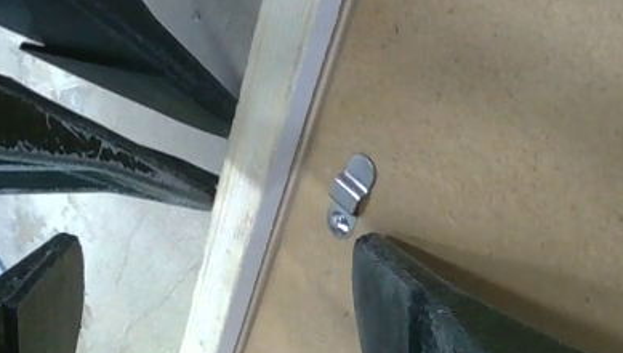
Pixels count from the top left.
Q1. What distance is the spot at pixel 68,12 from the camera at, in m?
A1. 0.148 metres.

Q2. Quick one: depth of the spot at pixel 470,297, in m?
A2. 0.108 metres.

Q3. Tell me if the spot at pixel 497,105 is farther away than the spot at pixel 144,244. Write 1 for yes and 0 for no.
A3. 0

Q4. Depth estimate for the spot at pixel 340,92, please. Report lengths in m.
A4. 0.151 metres.

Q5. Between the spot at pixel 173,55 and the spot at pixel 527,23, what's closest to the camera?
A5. The spot at pixel 527,23.

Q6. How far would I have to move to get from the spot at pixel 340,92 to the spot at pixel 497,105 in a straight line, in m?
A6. 0.037 metres.

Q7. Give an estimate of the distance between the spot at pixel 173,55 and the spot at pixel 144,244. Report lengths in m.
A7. 0.110 metres.

